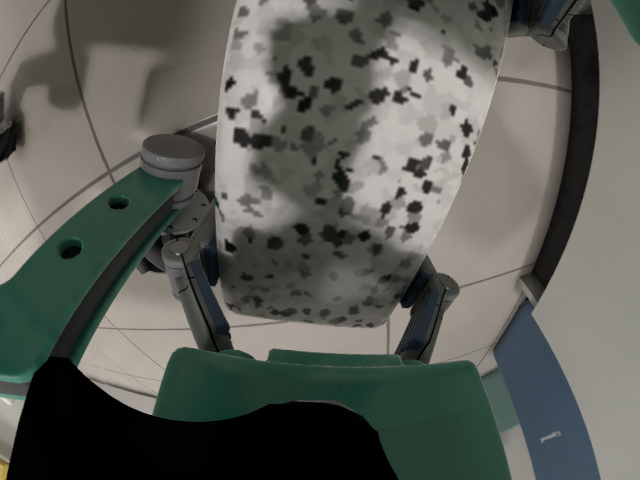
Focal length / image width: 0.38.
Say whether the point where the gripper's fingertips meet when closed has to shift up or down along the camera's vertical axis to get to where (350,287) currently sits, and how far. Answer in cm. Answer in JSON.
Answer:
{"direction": "down", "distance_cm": 2.3}

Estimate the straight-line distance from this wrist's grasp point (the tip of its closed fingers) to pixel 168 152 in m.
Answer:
0.14

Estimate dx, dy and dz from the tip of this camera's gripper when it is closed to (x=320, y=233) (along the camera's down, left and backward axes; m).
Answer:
(0.001, -0.002, 0.046)

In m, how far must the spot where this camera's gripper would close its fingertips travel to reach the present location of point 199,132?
0.19

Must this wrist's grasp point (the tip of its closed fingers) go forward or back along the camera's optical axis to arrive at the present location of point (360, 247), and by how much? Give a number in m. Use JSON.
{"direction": "back", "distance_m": 0.042}

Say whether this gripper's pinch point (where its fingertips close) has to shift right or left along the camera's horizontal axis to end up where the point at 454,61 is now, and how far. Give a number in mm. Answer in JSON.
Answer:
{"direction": "right", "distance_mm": 40}

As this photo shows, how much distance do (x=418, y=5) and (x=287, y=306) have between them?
0.12m

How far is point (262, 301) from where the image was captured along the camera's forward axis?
0.10 metres

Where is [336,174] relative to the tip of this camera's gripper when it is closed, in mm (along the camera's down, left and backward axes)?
(-16, -7, 58)

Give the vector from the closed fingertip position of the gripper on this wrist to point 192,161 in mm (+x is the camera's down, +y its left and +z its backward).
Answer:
(-60, 102, -45)

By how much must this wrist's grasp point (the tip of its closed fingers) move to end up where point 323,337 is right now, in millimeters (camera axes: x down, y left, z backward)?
(188, -9, -308)

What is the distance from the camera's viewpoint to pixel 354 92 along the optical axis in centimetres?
5.5

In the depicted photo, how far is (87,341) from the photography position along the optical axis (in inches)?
3.11

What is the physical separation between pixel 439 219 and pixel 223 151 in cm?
7.5

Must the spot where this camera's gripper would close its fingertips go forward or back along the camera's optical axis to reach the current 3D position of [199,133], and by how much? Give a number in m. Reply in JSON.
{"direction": "forward", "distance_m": 0.091}

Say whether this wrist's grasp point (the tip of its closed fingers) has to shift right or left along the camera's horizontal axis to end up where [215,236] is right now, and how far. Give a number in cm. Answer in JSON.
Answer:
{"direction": "left", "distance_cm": 4.0}

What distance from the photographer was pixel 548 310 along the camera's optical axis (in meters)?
0.26

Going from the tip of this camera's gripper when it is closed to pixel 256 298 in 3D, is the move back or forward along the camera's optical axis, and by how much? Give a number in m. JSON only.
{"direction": "back", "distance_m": 0.028}

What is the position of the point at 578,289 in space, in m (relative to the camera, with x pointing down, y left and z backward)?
(0.069, -0.362, -0.196)

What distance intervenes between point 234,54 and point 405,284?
0.10 meters
